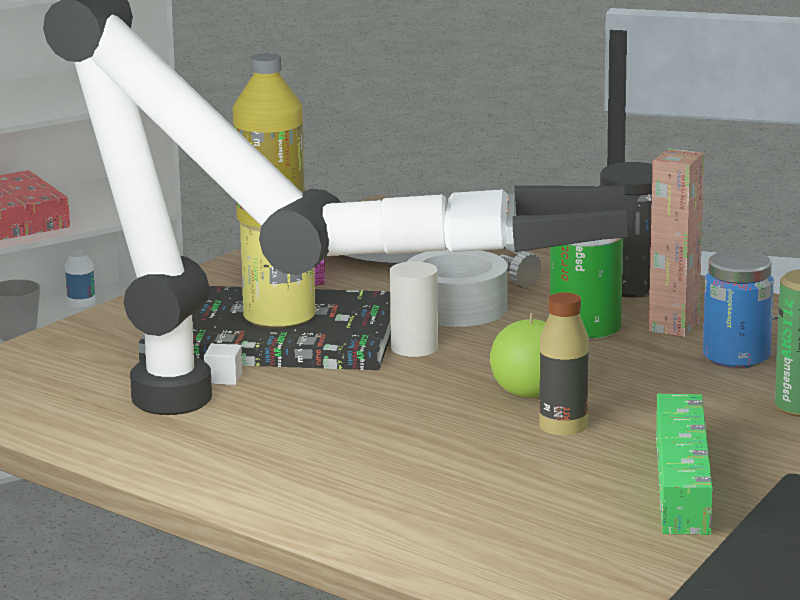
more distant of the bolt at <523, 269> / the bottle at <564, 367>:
the bolt
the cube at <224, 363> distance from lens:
252 cm
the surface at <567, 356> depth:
237 cm
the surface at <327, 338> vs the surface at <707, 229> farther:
the surface at <707, 229>
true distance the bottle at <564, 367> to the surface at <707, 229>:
324 cm
